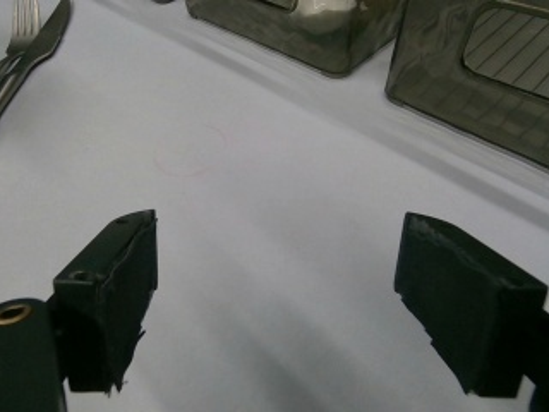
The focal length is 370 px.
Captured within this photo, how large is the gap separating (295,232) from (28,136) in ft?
0.566

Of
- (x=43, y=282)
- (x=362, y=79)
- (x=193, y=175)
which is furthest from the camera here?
(x=362, y=79)

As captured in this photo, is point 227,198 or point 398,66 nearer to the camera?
point 227,198

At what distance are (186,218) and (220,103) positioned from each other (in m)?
0.083

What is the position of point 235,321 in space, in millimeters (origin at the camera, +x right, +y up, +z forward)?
(-15, -44, 139)

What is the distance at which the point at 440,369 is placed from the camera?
0.128m

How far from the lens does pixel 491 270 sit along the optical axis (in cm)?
7.2

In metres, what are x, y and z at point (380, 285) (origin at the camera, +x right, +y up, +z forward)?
(0.040, -0.030, 0.146)

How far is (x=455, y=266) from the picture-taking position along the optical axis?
79mm

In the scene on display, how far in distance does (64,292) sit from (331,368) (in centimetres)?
9.6

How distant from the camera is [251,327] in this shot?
0.138m

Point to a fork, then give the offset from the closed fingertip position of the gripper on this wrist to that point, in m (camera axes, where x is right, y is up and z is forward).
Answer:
(18, 33), offset (-0.205, 0.146, 0.168)

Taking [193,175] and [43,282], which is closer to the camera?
[43,282]

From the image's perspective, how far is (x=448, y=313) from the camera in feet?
0.268

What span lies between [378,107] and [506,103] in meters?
0.059

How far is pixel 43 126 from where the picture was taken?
0.215 m

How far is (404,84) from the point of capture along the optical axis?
0.655 ft

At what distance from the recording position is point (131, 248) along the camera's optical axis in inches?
2.97
